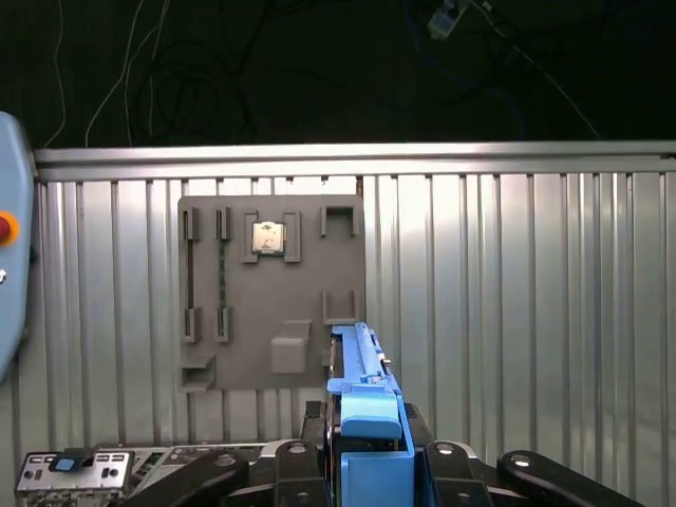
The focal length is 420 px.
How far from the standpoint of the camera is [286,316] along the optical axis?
0.469 m

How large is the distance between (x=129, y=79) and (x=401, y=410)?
146.6cm

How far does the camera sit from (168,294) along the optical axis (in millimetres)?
473

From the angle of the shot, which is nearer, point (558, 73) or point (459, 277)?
point (459, 277)

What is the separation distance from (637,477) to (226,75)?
4.429 ft

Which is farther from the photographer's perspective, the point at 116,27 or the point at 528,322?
the point at 116,27

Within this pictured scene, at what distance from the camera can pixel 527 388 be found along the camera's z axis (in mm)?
484

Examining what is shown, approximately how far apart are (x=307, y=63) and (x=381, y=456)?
4.458ft

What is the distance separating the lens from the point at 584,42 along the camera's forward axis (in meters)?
1.325

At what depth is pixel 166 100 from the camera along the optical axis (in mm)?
1290

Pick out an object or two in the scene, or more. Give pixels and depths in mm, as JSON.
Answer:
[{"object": "disk", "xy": [358, 364], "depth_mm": 181}, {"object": "ribbed metal counter", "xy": [528, 318], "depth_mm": 484}, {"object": "grey plate", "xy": [269, 290], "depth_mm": 467}]

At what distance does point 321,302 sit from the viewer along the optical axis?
468 millimetres

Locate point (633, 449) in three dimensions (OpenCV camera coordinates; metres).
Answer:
(0.349, 0.225, 0.489)

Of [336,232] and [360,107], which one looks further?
[360,107]

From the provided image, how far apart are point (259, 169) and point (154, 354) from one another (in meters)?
0.242

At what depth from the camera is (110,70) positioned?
4.221 ft

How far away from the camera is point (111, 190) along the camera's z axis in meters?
0.470

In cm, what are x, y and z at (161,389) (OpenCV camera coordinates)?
(-20.2, 14.9, 47.4)
